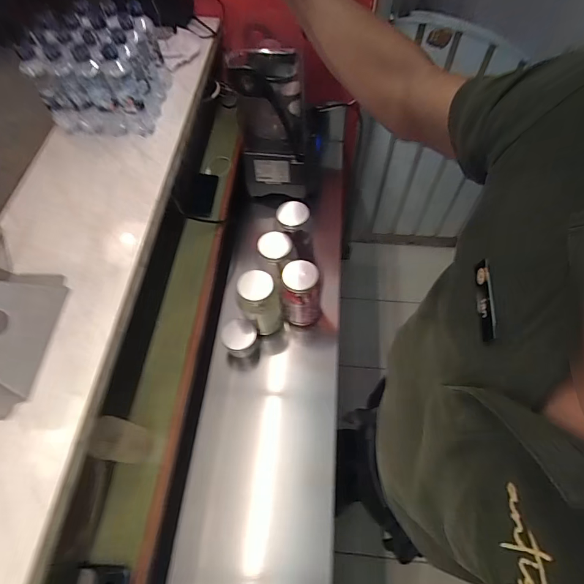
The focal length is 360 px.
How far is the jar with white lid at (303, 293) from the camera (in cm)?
97.8
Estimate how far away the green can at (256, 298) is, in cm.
98.3
